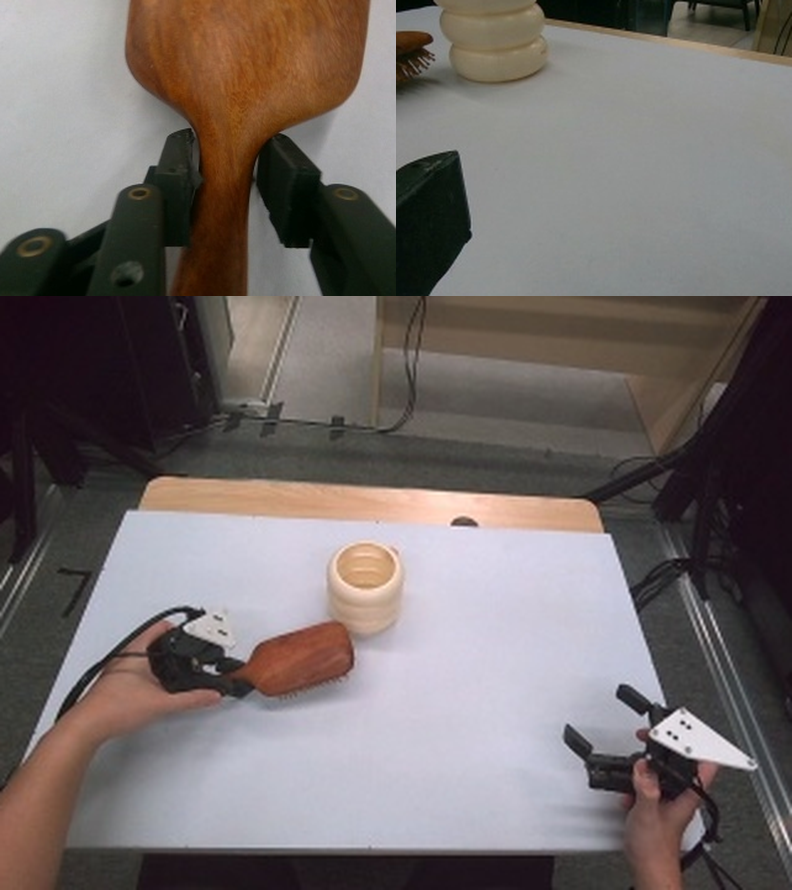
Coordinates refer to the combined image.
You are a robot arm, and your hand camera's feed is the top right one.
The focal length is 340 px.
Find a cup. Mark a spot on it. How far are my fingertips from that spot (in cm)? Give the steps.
Where the fingertips would meet: pixel (637, 187), depth: about 11.2 cm
Cup: pixel (489, 30), depth: about 31.4 cm
Ahead = object depth - fingertip depth = 31.4 - 11.2 = 20.2 cm
Right of the fingertips: about -12.1 cm
Down from the fingertips: about -13.5 cm
Total distance = sqrt(ahead^2 + right^2 + down^2) = sqrt(20.2^2 + (-12.1)^2 + (-13.5)^2) = 27.1 cm
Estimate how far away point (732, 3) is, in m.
2.830
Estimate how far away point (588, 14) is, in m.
1.536
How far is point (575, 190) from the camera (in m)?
0.209
